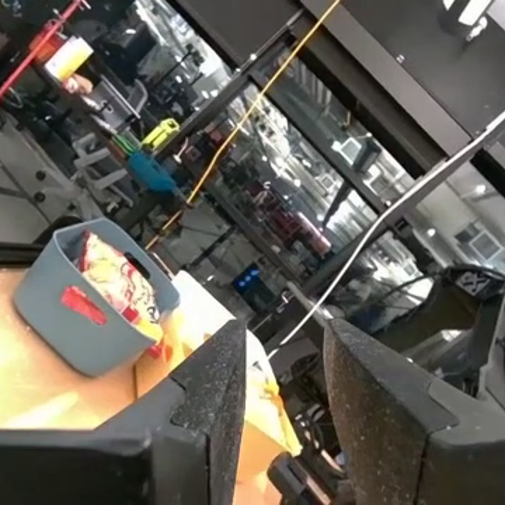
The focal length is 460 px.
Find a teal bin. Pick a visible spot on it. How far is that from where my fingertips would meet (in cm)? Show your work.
Where the fingertips would meet: pixel (283, 336), depth ≈ 11.0 cm
Teal bin: pixel (94, 345), depth ≈ 43.8 cm
Ahead = object depth − fingertip depth = 43.8 − 11.0 = 32.8 cm
Right of the fingertips ≈ -15.2 cm
Down from the fingertips ≈ 6.6 cm
Total distance = √(ahead² + right² + down²) = √(32.8² + (-15.2)² + 6.6²) = 36.7 cm
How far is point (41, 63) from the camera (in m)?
2.163
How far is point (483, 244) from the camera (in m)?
3.402
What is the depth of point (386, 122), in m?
3.370
